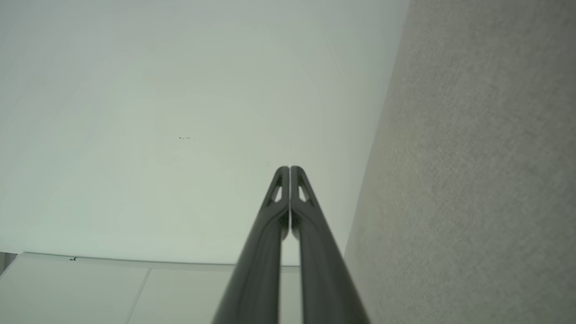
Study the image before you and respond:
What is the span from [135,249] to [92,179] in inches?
14.23

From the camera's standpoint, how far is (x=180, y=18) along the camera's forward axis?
1.603 feet

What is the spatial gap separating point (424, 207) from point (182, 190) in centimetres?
76.7

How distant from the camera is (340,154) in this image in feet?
2.23

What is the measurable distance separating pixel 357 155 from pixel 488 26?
0.55 m

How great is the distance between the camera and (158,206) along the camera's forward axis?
0.84 metres

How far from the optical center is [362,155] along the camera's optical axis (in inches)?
26.70

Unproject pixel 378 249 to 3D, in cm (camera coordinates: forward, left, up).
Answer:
(34.7, -14.1, -13.7)

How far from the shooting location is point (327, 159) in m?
0.69

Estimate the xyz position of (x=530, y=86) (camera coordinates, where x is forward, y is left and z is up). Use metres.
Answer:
(0.121, -0.141, 0.044)

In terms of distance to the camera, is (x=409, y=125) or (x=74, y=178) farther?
(x=74, y=178)

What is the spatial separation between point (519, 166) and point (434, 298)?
0.491ft

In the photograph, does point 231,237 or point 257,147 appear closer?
point 257,147

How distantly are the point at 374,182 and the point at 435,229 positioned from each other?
16.5 centimetres

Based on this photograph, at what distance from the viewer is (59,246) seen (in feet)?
3.08

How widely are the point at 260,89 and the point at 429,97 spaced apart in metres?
0.43

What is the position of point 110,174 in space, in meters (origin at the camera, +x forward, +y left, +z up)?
(0.756, 0.620, -0.042)

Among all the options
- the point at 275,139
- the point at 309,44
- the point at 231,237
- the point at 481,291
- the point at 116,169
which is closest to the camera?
the point at 481,291

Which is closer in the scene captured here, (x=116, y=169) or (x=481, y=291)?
(x=481, y=291)

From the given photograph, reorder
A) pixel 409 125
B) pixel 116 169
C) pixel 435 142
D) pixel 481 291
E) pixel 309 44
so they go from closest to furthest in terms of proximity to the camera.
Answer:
pixel 481 291 < pixel 435 142 < pixel 409 125 < pixel 309 44 < pixel 116 169

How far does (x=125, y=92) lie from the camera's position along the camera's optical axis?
1.938ft

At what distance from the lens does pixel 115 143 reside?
68.4 cm

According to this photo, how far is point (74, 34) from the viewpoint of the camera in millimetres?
509
